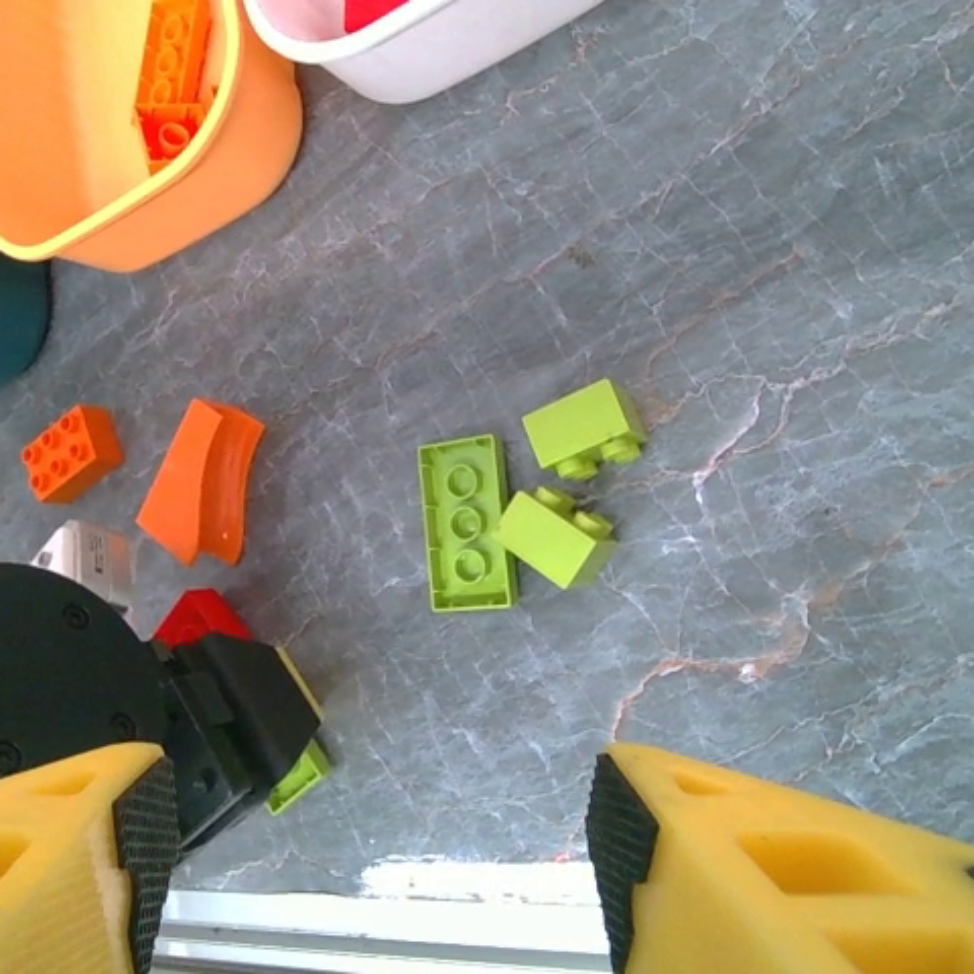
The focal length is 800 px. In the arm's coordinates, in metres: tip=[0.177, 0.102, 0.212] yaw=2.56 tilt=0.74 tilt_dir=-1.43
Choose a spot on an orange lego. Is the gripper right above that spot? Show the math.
Orange lego: at (74, 455)
Going straight down, the gripper lands at: (688, 625)
Offset right in the picture ≈ -0.282 m
Offset up in the picture ≈ 0.071 m
Picture right, in the arm's axes = (cos(yaw), sin(yaw)) = (cos(2.56), sin(2.56)) = (-0.836, 0.549)
Picture up, in the arm's axes = (-sin(yaw), cos(yaw)) = (-0.549, -0.836)
Move = offset right × picture right + offset up × picture up = -0.282 × (-0.836, 0.549) + 0.071 × (-0.549, -0.836) = (0.197, -0.214) m
Target = tip + move = (0.177, 0.102) + (0.197, -0.214) = (0.374, -0.112) m
Distance to move = √(0.197² + (-0.214)²) = 0.291 m
Lined up (within 0.02 m)? 0.291 ≥ 0.02, so no
